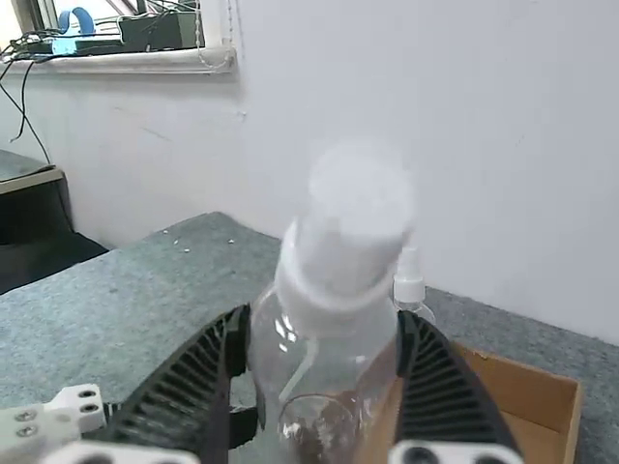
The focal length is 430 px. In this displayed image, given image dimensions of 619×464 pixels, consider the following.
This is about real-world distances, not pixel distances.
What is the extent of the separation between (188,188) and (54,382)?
426 millimetres

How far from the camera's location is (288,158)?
1.920 feet

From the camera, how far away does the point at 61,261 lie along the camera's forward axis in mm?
1035

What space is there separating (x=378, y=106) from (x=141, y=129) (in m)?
0.50

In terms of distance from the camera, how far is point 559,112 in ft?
1.22

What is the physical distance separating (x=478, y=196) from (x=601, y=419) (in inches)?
8.54

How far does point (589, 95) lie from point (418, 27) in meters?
0.17

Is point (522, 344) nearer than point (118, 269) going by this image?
Yes

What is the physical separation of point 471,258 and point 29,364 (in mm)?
465

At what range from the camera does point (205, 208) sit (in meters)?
0.76

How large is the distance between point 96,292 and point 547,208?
513 mm

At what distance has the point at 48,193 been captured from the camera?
3.831ft

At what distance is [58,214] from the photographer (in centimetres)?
120.2

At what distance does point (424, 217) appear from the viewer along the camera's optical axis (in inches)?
19.42

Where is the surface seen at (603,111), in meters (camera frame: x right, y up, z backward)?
(0.231, 0.098, -0.354)

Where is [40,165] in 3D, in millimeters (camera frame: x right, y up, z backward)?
(-733, 176, -1151)

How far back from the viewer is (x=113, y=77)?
2.586 feet

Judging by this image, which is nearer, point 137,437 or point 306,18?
point 137,437

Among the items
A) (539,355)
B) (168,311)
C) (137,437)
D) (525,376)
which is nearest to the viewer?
(137,437)

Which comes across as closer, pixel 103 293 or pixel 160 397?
pixel 160 397

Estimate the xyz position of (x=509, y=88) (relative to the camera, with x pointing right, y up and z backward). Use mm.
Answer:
(170, 129, -391)

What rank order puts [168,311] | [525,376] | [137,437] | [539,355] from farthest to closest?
[168,311] > [539,355] > [525,376] > [137,437]

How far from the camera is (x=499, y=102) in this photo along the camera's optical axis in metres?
0.40
